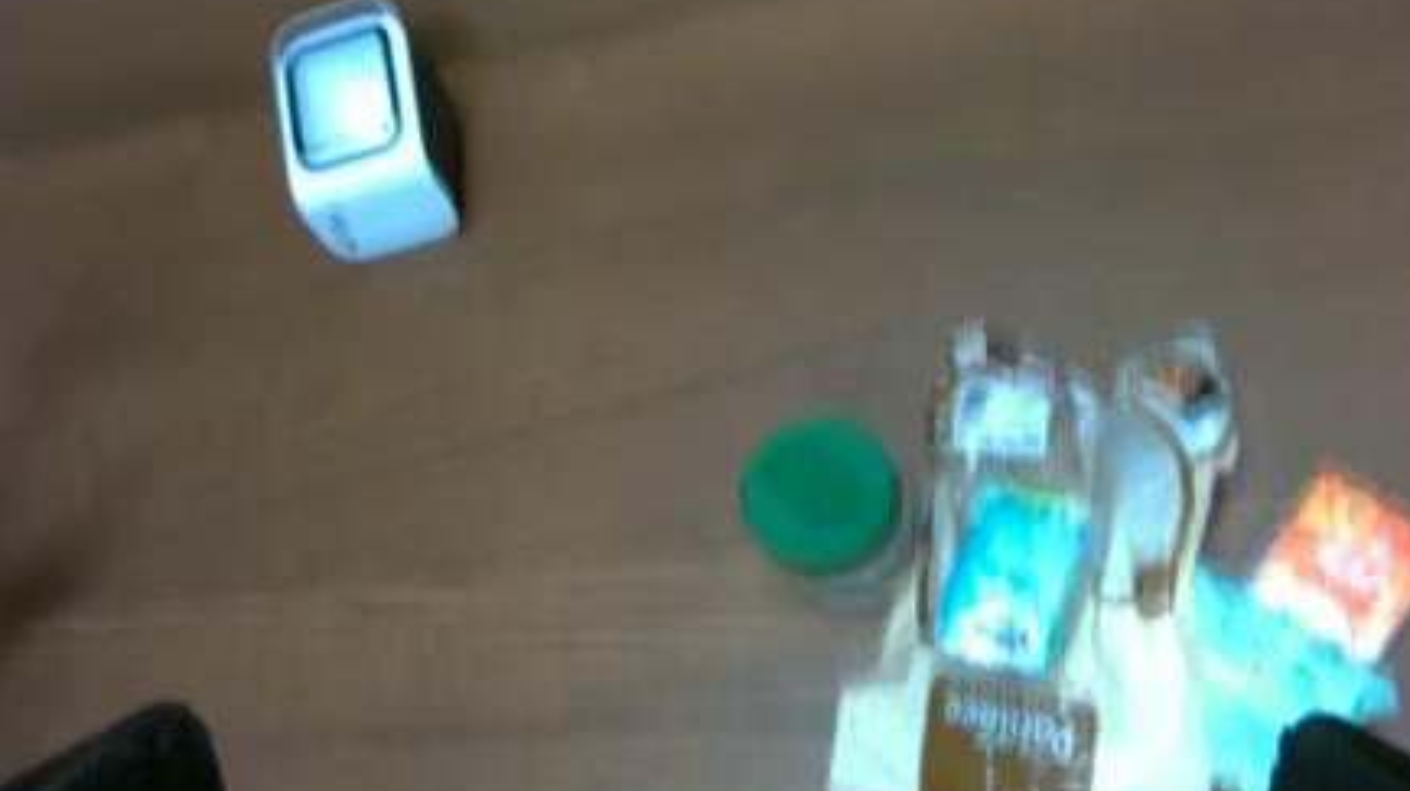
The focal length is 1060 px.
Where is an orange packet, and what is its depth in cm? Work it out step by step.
Location: (1353, 571)
Opposite edges: (1314, 625), (1392, 497)
Size in pixels = sqrt((1392 - 1314)**2 + (625 - 497)**2) = 150 px
Physical size ~ 6.2 cm
Distance from the camera = focal length * physical size / size in pixels = 1060 * 6.2 / 150 = 43.8 cm
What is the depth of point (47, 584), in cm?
63.2
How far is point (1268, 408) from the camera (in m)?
0.49
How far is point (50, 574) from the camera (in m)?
0.64
